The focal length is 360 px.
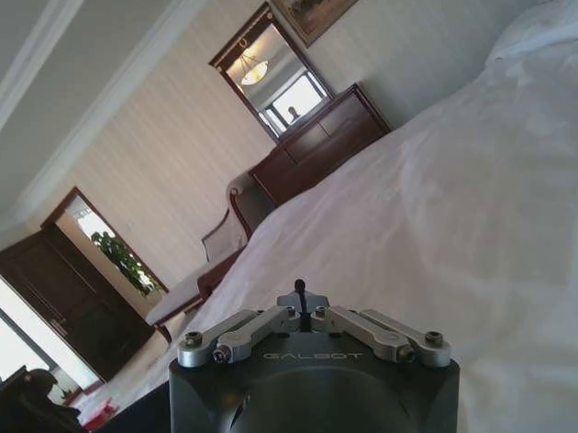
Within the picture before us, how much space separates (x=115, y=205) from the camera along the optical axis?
4.247 meters

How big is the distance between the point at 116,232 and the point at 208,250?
4.257 ft

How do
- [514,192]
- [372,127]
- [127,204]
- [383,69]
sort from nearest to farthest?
[514,192] → [372,127] → [383,69] → [127,204]

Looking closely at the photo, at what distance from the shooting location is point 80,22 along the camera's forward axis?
2.566m

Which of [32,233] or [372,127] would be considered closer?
[372,127]

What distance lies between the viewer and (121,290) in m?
4.909

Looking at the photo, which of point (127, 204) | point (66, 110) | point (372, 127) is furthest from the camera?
point (127, 204)

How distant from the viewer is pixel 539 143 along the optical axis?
0.436 meters

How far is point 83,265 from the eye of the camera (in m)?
4.692

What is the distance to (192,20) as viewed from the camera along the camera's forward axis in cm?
329.0

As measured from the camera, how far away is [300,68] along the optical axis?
125.95 inches

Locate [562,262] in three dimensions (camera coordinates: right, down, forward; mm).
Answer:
(205, 35, 270)

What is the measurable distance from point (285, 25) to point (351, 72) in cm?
70.6

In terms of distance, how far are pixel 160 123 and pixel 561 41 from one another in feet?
11.785

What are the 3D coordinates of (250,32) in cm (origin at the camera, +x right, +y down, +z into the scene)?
(-33.5, -162.1, 316.3)

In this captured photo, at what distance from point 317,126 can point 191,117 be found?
145.3 cm

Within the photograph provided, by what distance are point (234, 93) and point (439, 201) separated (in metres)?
3.251

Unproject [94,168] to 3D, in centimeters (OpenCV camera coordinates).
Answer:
(-226.4, -55.9, 412.7)

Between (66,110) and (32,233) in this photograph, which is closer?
(66,110)

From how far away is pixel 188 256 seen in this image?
13.951 feet

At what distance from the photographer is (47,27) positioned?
2503 millimetres

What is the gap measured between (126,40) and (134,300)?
336.3 cm

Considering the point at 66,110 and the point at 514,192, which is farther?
the point at 66,110
